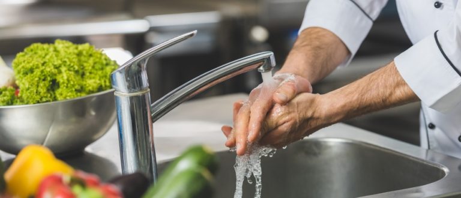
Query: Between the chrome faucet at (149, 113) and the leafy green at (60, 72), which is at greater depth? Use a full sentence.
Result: Depth comparison of the chrome faucet at (149, 113) and the leafy green at (60, 72): the farther is the leafy green.
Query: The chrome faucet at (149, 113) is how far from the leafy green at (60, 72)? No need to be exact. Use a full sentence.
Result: Measured in 3D, the distance from the leafy green at (60, 72) to the chrome faucet at (149, 113) is 1 foot.
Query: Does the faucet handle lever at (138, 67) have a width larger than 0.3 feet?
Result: nope
